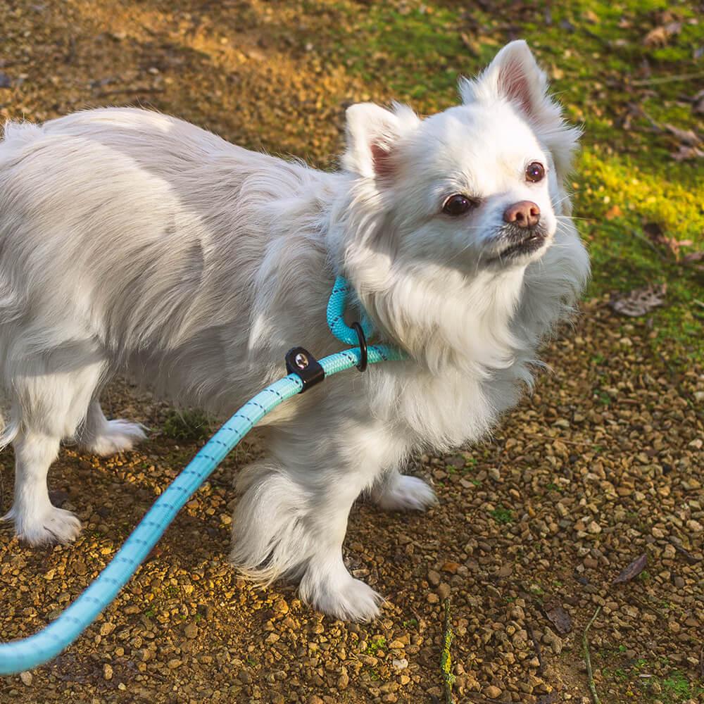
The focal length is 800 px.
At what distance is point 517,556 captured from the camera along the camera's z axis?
337 cm

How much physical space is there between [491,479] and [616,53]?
168 inches

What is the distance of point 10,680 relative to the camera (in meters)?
2.71

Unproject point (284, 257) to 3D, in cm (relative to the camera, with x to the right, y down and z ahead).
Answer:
(-22, -31, 266)

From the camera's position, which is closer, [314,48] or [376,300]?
[376,300]

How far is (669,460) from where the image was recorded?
383 cm

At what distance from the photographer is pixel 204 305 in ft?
9.29

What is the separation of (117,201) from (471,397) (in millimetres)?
1397

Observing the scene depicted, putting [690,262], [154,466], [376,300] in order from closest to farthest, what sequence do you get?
1. [376,300]
2. [154,466]
3. [690,262]

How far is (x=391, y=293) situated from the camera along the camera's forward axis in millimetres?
2484

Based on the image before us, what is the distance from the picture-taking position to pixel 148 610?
3.02 meters

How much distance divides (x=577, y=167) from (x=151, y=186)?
11.2 ft

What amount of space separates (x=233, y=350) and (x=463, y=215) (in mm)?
973

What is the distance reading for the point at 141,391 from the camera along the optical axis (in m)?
4.05

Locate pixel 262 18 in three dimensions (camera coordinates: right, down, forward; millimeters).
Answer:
(-699, -2615, 6305)

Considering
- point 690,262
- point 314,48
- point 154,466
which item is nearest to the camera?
point 154,466

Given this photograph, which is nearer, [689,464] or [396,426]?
[396,426]

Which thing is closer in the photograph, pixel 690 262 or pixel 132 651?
pixel 132 651

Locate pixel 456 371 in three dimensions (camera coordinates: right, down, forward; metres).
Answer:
(0.35, 0.07, 2.70)

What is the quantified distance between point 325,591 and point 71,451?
144cm

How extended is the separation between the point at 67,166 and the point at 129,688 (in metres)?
1.80

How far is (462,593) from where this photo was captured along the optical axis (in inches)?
126

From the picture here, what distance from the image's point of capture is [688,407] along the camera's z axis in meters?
4.10
